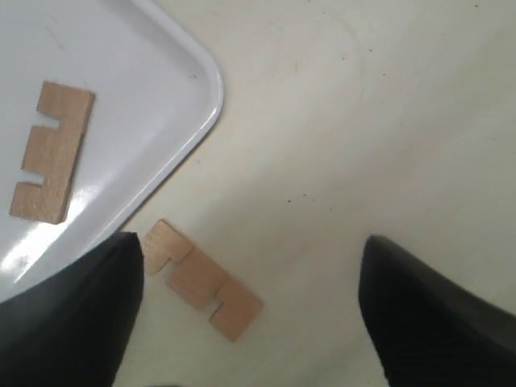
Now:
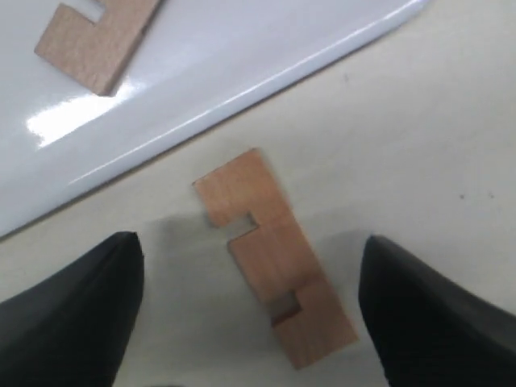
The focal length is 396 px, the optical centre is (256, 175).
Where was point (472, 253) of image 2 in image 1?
[305, 229]
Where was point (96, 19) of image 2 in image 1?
[41, 183]
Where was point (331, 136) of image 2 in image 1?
[201, 195]
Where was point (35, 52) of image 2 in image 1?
[9, 214]
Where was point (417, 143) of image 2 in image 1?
[249, 181]
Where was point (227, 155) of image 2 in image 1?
[145, 229]
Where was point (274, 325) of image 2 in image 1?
[209, 320]
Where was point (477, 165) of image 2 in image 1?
[286, 180]
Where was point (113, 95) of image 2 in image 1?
[64, 220]
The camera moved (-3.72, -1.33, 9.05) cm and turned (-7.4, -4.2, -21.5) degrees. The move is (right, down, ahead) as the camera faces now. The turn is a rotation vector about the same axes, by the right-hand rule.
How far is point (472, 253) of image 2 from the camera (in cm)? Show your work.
Match in image 1: (305, 229)
Lens distortion: small
Corrected for the turn = (305, 229) rotated by (7.4, 4.2, 21.5) degrees = (320, 198)
Disparity in x = 320 − 472 = -152 px
Pixels from centre = 320 − 256 = 64 px
Depth = (focal length × move right − pixels from centre × move ahead) ÷ disparity = (396 × (-3.72) − 64 × 9.05) ÷ (-152) = (-1473.12 − 579.2) ÷ (-152) = -2052.32 ÷ (-152) = 13.5 cm
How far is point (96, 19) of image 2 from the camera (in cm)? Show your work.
Match in image 1: (41, 183)
Lens distortion: small
Corrected for the turn = (41, 183) rotated by (7.4, 4.2, 21.5) degrees = (94, 60)
Disparity in y = 60 − 19 = 41 px
Pixels from centre = 60 − 175 = -115 px
Depth = (focal length × move down − pixels from centre × move ahead) ÷ disparity = (396 × (-1.33) − (-115) × 9.05) ÷ 41 = (-526.68 − (-1040.75)) ÷ 41 = 514.07 ÷ 41 = 12.5 cm
